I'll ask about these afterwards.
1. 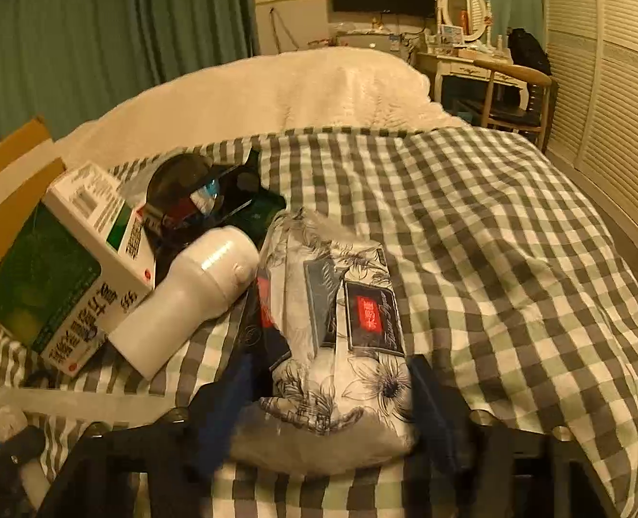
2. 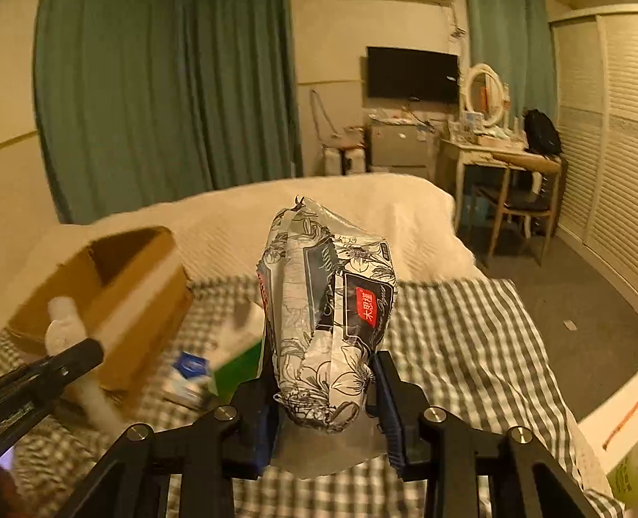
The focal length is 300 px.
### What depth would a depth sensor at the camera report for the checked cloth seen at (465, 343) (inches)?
13.3

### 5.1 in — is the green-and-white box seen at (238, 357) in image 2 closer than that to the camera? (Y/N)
N

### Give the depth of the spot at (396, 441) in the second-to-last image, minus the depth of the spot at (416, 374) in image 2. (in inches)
-9.7

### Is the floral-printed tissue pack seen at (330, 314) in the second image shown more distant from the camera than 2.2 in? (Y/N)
Y

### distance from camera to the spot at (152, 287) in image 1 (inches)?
5.2

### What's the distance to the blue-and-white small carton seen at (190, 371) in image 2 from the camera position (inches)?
13.1

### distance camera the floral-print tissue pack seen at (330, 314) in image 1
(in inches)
4.0

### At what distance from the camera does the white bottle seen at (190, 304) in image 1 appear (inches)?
5.5

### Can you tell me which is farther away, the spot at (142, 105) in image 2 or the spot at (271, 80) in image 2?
spot at (271, 80) in image 2

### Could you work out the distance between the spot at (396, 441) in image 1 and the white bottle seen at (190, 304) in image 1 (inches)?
4.5

